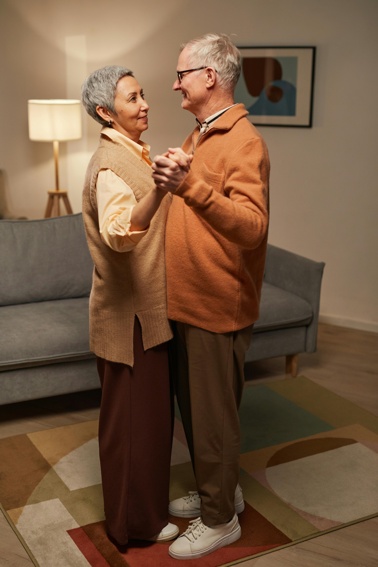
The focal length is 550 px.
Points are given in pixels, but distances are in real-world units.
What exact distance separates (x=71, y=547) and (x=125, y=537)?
0.65ft

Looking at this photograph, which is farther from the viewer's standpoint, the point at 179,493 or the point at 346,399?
the point at 346,399

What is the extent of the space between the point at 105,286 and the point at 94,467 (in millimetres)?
1023

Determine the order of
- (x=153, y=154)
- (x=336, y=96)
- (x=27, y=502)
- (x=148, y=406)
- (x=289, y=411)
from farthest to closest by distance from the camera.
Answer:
(x=153, y=154) → (x=336, y=96) → (x=289, y=411) → (x=27, y=502) → (x=148, y=406)

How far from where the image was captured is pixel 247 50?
4.01 meters

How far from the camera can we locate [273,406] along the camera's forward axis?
2883 millimetres

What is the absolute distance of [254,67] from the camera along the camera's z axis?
401cm

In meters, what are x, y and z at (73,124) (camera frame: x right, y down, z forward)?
(-0.93, -1.27, 4.42)

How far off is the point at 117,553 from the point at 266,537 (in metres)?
0.51

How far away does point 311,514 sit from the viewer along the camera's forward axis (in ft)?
6.73

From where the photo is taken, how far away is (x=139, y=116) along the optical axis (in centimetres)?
161

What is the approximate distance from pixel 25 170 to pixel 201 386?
12.9ft

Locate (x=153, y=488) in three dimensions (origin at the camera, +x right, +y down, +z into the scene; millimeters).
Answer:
(-114, 666, 1798)

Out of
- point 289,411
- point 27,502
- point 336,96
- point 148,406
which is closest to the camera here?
point 148,406

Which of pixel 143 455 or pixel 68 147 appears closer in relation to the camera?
pixel 143 455

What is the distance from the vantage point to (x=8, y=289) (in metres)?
2.92

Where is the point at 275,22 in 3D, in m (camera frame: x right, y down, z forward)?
(0.62, -1.85, 3.92)

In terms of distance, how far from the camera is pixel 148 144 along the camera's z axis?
4.80 metres

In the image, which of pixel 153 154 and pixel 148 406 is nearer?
pixel 148 406

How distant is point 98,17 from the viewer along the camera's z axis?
454 centimetres

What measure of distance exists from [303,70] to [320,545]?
10.3 feet

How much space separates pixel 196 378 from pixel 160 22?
348cm

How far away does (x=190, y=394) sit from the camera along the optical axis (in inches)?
69.2
